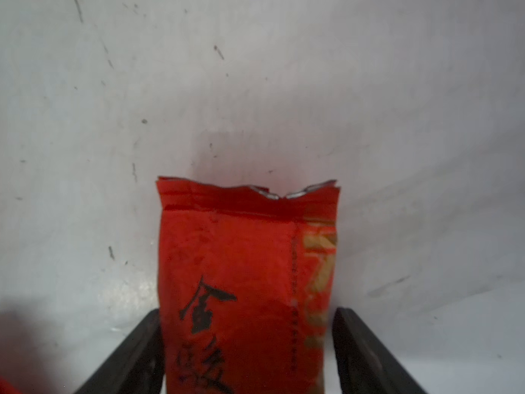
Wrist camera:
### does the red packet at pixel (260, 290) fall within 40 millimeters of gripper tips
Yep

